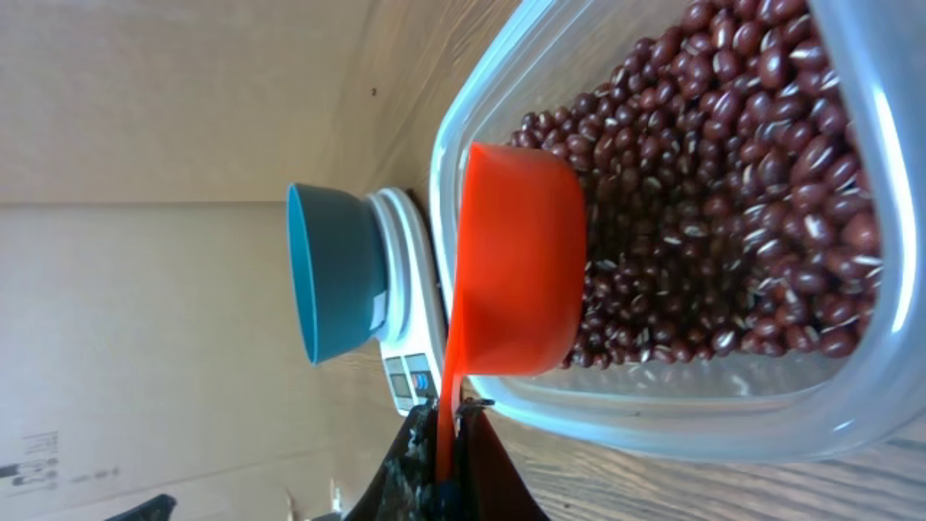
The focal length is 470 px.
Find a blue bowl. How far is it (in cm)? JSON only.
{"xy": [336, 243], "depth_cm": 36.9}
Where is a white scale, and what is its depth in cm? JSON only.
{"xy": [413, 330], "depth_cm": 40.8}
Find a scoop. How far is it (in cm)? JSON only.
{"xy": [515, 313], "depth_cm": 9.6}
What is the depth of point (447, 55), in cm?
34.7
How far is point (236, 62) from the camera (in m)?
0.573
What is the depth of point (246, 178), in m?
0.960
